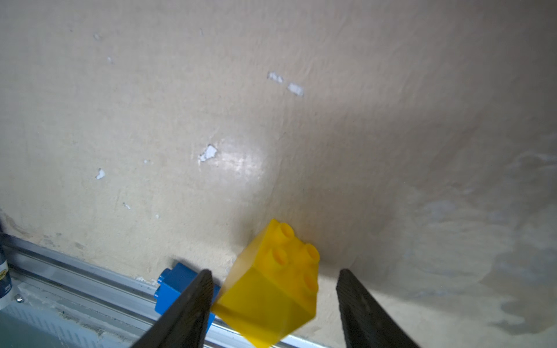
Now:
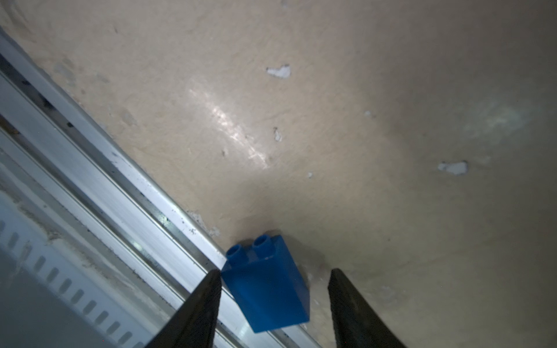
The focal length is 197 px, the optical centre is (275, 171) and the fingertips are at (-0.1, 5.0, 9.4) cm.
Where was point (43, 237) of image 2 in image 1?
[96, 335]
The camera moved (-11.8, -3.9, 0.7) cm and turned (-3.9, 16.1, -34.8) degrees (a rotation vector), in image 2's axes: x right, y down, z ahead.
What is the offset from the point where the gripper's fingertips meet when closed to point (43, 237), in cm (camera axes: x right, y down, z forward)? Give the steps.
Same point in image 1: (96, 335)
Lens distortion: small
Without the rotation = (96, 335) rotated by (3.9, -16.1, 34.8) degrees = (-133, 181)
Disparity in x = -133 - 43 = -176 px
Pixels from centre = -133 - 275 = -408 px
Depth = (focal length · move right - pixels from centre · move ahead) / disparity = (197 · (-11.8) - (-408) · 0.7) / (-176) = (-2324.6 - (-285.6)) / (-176) = -2039 / (-176) = 11.6 cm
Right of the camera ≈ -13.7 cm
Down from the camera ≈ 3.7 cm
Offset = (right, down, depth) - fingertips = (-13.7, 3.7, 11.6) - (-0.1, 5.0, 9.4) = (-13.6, -1.3, 2.2) cm
If I closed now, would that point be between the fingertips? no
